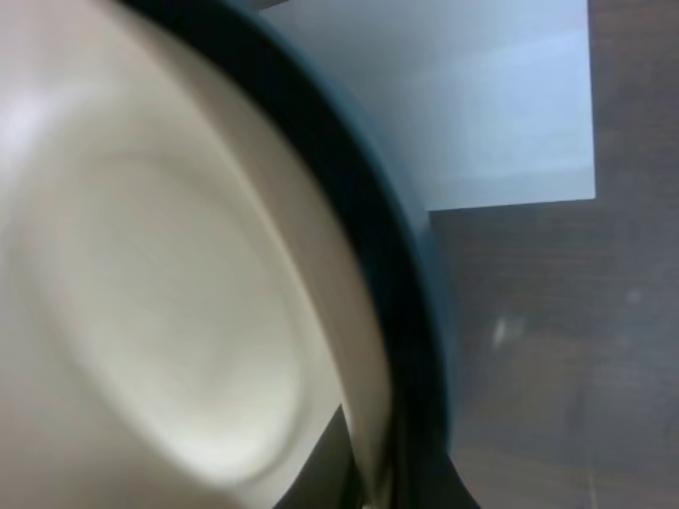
> Do you think the surface at (444,349) or the surface at (453,44) is closer to the camera?
surface at (453,44)
> Do you think the surface at (6,159) or the surface at (509,286) is closer to the camera?
surface at (509,286)
> how far between the surface at (84,410) and the surface at (50,116)
(in cm) Just the number.
11.1
> What is the distance between the camera and the surface at (84,410) in cm? Just the number.
18.4
> Taking 24 cm as the threshold, is the surface at (50,116) beyond it from the camera? Return a boolean.
False
> What's the camera depth reading for the surface at (94,276) in cm? Just the number.
17.7
> How far does the surface at (453,44) sit from the surface at (94,276) in cm? Just the number.
14.9
